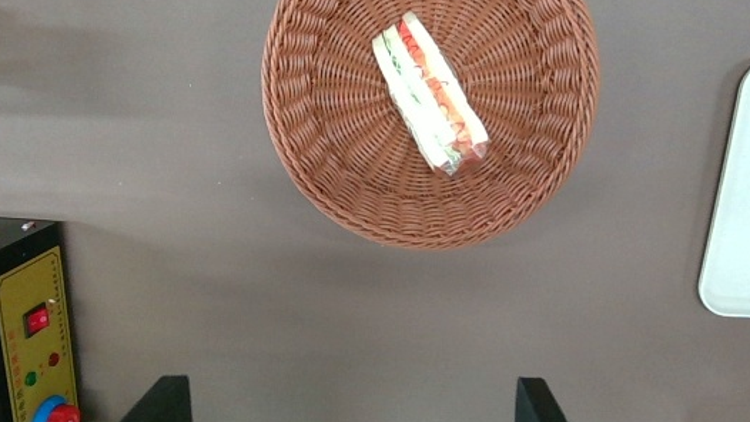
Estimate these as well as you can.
Edge to edge, how wide is the sandwich seen at [428, 94]?
1. 5.3 cm
2. 1.7 cm
3. 0.9 cm
4. 3.0 cm
1. 5.3 cm
depth of the sandwich seen at [428, 94]
1. 25.8 cm
2. 44.3 cm
2. 44.3 cm
Quick one: depth of the round reddish-brown basket seen at [324, 101]?
1. 52.6 cm
2. 75.0 cm
1. 52.6 cm
How far does the round reddish-brown basket seen at [324, 101] sit from the sandwich seen at [428, 94]?
1. 12.6 cm
2. 44.6 cm
3. 23.8 cm
4. 83.9 cm
1. 12.6 cm
